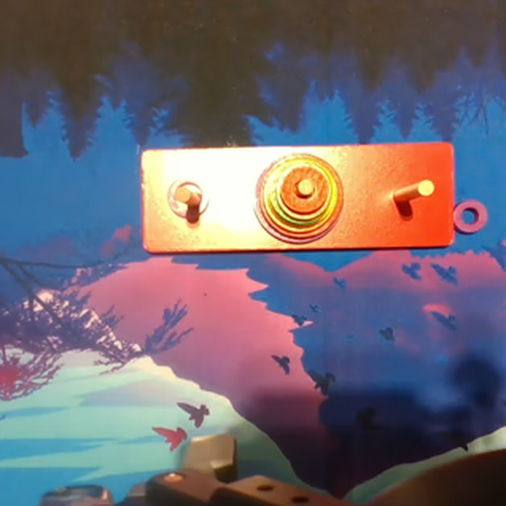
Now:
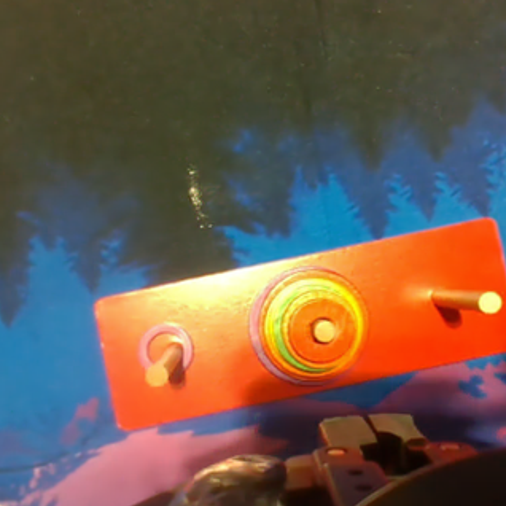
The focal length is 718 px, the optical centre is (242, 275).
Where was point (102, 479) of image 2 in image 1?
[124, 287]
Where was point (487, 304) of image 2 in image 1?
[425, 189]
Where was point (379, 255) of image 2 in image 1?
[361, 156]
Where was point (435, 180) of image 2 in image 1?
[415, 109]
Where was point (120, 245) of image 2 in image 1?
[167, 115]
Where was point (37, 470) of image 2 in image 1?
[78, 270]
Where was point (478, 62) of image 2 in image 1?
[465, 24]
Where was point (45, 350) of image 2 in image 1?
[98, 183]
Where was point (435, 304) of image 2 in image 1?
[394, 200]
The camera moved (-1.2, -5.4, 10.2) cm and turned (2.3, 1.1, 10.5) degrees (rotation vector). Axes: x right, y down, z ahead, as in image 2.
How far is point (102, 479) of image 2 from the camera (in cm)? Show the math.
Same point in image 1: (124, 287)
Lens distortion: small
Without the rotation = (124, 287) rotated by (-2.3, -1.1, -10.5) degrees = (116, 338)
Parallax in y = 338 - 479 = -141 px
Pixels from centre = 338 - 275 = 63 px
Depth = (focal length × move down - pixels from centre × move ahead) / parallax = (718 × (-5.4) - 63 × 10.2) / (-141) = (-3877.2 - 642.6) / (-141) = -4519.8 / (-141) = 32.1 cm
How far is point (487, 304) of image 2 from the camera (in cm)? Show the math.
Same point in image 1: (425, 189)
Lens distortion: small
Without the rotation = (425, 189) rotated by (-2.3, -1.1, -10.5) degrees = (394, 188)
Parallax in y = 188 - 304 = -116 px
Pixels from centre = 188 - 275 = -87 px
Depth = (focal length × move down - pixels from centre × move ahead) / parallax = (718 × (-5.4) - (-87) × 10.2) / (-116) = (-3877.2 - (-887.4)) / (-116) = -2989.8 / (-116) = 25.8 cm
